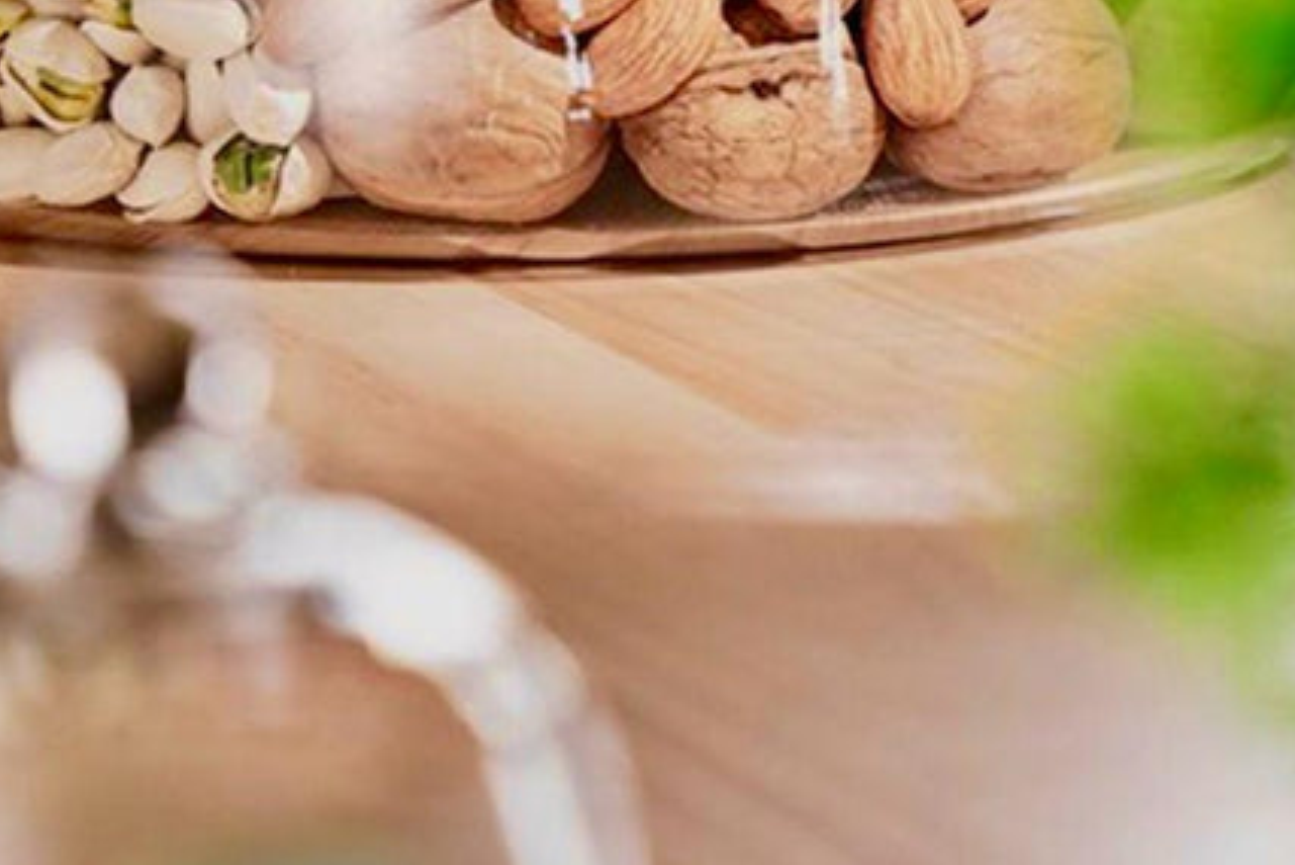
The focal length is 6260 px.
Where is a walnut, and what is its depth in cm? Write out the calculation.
Position in the image: (459, 122)
Opposite edges: (316, 92), (608, 147)
Apparent size = √((608 − 316)² + (147 − 92)²) = 297 px
True size ≈ 3.7 cm
Depth = focal length × true size / apparent size = 6260 × 3.7 / 297 = 78.0 cm
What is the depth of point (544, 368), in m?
0.76
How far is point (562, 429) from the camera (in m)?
0.74
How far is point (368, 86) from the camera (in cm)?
76.9
